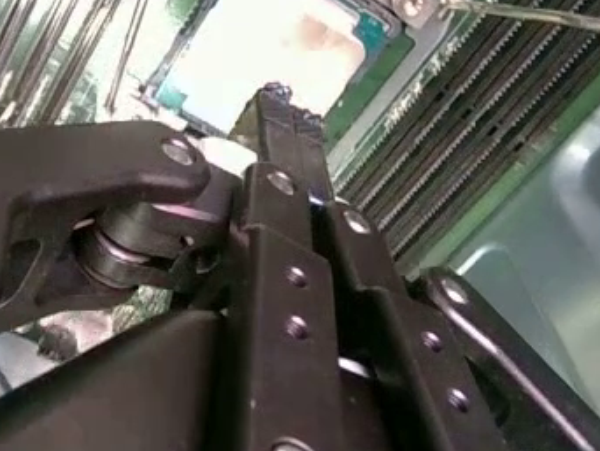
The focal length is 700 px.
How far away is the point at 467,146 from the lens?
21.6 cm

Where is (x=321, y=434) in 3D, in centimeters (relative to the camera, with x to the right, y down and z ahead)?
(0.2, 2.0, 7.0)

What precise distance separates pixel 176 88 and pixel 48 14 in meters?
0.041

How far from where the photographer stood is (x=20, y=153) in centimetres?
8.8

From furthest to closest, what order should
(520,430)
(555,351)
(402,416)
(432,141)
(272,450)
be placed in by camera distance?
(432,141), (555,351), (520,430), (402,416), (272,450)

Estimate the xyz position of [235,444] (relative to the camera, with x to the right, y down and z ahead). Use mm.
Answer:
(-6, 20, 63)

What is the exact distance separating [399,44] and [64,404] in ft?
0.520

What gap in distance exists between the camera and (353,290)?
4.23 inches

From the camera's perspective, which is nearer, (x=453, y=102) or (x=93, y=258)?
(x=93, y=258)

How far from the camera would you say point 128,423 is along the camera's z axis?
6.7 cm

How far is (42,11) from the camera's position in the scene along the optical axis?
0.184m

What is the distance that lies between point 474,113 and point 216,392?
6.07 inches

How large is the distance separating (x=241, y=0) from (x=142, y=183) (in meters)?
0.098

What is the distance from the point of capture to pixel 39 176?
86 mm

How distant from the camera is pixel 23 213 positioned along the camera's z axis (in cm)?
8.2

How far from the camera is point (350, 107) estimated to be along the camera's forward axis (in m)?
0.208

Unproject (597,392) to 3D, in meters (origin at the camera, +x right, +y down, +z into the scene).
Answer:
(0.069, 0.039, 0.174)

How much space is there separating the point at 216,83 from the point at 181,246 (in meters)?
0.095

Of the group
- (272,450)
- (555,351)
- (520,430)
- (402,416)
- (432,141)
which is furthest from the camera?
(432,141)

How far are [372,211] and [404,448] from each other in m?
0.147

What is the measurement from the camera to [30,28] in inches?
7.30

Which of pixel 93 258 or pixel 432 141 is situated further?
pixel 432 141

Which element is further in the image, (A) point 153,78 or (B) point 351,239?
(A) point 153,78
